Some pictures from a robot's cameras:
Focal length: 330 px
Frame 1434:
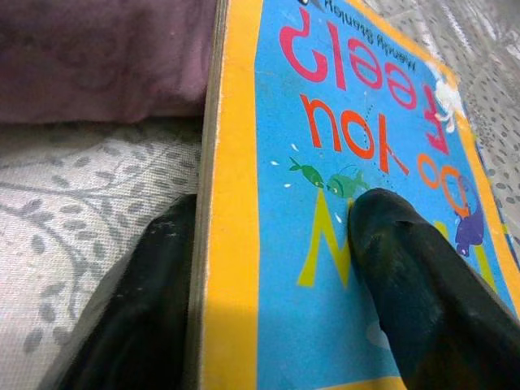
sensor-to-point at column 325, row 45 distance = 13.0 centimetres.
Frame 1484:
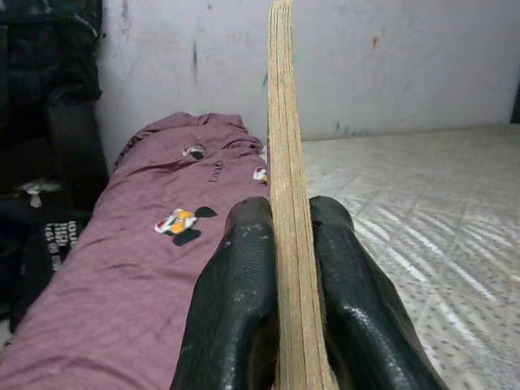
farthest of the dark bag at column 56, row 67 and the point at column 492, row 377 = The dark bag at column 56, row 67.
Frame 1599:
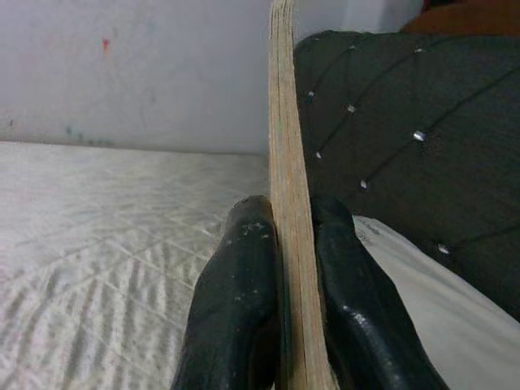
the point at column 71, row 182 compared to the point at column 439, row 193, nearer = The point at column 439, row 193.
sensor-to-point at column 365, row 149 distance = 85.4 centimetres.
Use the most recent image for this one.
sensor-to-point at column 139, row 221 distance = 85.1 centimetres.
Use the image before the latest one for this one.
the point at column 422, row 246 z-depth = 59.2 centimetres.
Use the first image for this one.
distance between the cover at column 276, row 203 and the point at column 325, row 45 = 7.8 centimetres.
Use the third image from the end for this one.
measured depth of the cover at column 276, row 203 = 8.7 centimetres.
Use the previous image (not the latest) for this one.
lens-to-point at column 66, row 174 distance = 94.8 centimetres.
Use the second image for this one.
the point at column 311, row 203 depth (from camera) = 9.3 centimetres.
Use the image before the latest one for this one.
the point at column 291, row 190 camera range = 8.6 centimetres.
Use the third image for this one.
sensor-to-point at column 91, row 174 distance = 104.8 centimetres.
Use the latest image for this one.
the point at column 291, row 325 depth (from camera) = 6.6 centimetres.
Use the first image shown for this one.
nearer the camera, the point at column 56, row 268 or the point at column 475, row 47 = The point at column 56, row 268.
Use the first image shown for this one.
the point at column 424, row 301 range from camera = 6.3 centimetres.
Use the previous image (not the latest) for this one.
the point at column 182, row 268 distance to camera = 53.5 centimetres.
